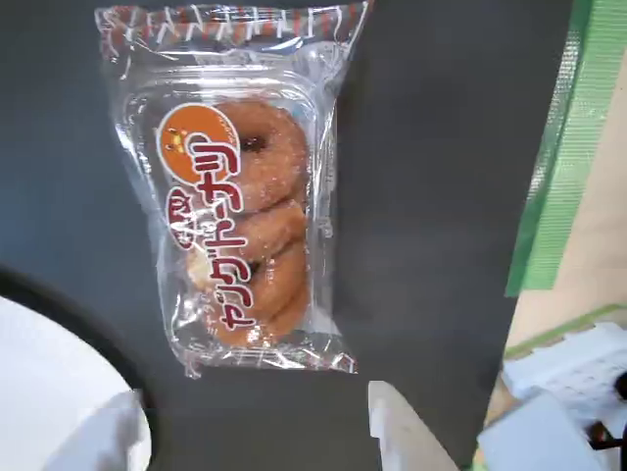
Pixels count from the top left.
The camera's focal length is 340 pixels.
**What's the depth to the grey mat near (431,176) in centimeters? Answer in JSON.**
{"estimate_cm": 14.1}

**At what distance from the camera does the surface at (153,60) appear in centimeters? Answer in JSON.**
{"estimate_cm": 11.9}

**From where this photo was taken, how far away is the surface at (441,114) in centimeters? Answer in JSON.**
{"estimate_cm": 13.1}

